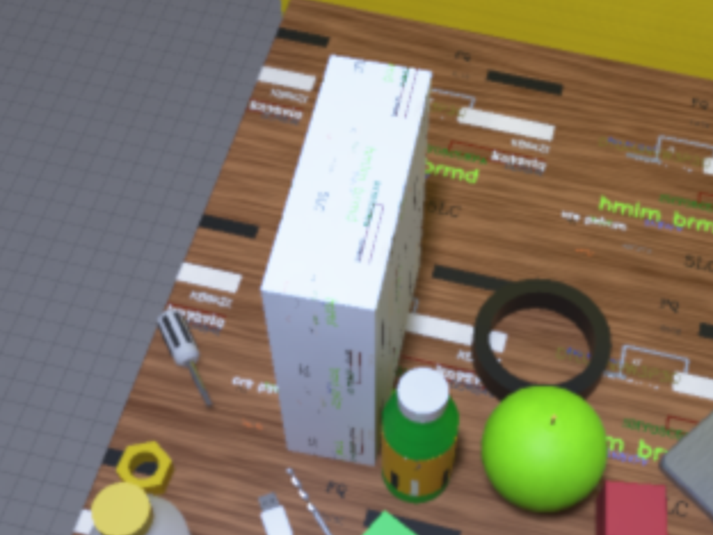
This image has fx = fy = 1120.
### Relative to the camera, is point (x=538, y=419) nearer than point (x=266, y=236)? (Y/N)
Y.

### Can you tell how far point (x=583, y=417) is from the camera in meters?
Approximately 0.707 m.

### Figure out whether point (x=364, y=14) or point (x=419, y=348) is nearer the camera.
Point (x=419, y=348) sits closer.

### What distance separates point (x=579, y=94) from the camera in meters?
The depth is 0.950 m.

### depth from camera for point (x=590, y=268)
I need it in meters.
Close to 0.855 m.

### Can you estimate how far point (x=419, y=348) is from point (x=579, y=94) in meters?
It's about 0.282 m.

